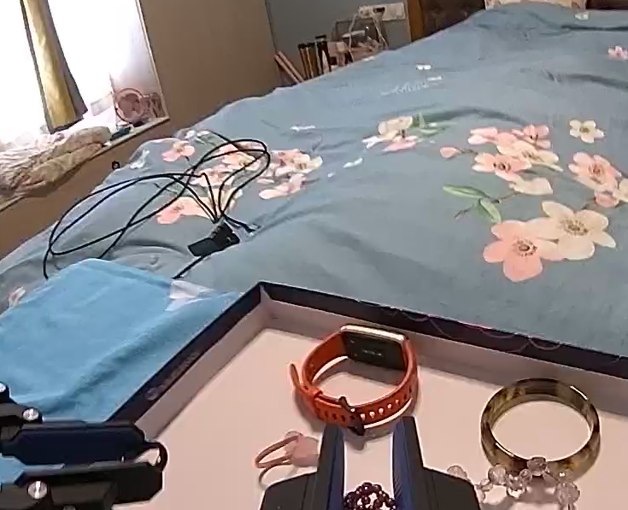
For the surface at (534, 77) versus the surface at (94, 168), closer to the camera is the surface at (534, 77).
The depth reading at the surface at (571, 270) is 44.4 cm.
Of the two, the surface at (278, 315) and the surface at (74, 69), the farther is the surface at (74, 69).
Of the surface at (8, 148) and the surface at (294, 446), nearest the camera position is the surface at (294, 446).
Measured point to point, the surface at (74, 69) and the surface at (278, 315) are 250.7 cm apart.
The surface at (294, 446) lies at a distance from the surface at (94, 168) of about 221.3 cm.
